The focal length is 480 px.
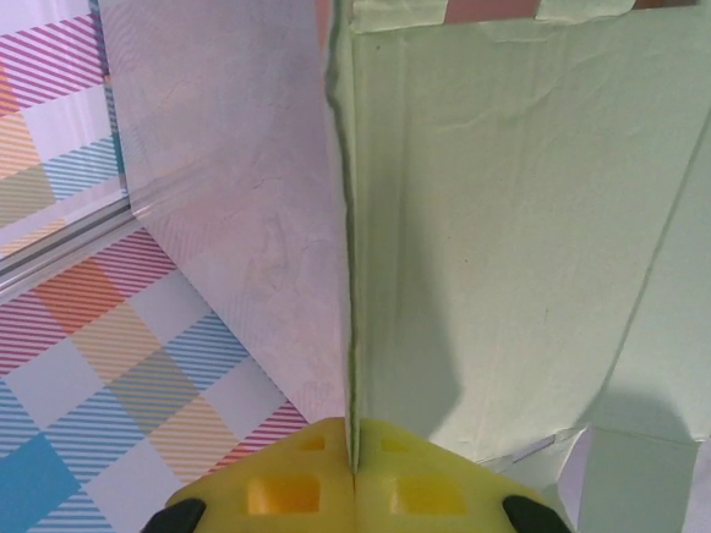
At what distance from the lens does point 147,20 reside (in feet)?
1.16

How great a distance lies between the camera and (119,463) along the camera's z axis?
604mm

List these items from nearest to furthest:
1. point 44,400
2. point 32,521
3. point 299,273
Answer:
point 299,273 → point 32,521 → point 44,400

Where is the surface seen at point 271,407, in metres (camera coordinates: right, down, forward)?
(-0.122, 0.205, 0.694)

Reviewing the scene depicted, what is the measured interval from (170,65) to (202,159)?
82 mm

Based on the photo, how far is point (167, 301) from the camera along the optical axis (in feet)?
2.33

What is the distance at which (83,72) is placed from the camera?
485 mm

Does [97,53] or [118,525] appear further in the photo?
[118,525]

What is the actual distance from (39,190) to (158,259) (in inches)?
7.68

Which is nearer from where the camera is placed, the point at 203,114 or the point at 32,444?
the point at 203,114

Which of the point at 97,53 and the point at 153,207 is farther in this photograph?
the point at 153,207

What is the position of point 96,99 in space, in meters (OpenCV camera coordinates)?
(-0.290, -0.187, 0.525)

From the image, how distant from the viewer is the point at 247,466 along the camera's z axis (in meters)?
0.07

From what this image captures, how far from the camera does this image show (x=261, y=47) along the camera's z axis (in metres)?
0.28

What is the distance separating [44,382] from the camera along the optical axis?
0.61 meters

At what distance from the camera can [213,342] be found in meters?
0.71

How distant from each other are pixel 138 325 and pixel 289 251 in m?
0.39

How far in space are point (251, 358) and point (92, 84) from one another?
41.4 cm

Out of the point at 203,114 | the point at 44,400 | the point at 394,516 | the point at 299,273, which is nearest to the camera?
the point at 394,516

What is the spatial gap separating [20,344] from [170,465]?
257 mm

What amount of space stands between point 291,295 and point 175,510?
38.8 centimetres

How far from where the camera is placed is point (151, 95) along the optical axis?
424mm

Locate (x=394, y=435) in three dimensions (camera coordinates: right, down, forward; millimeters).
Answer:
(7, 29, 82)
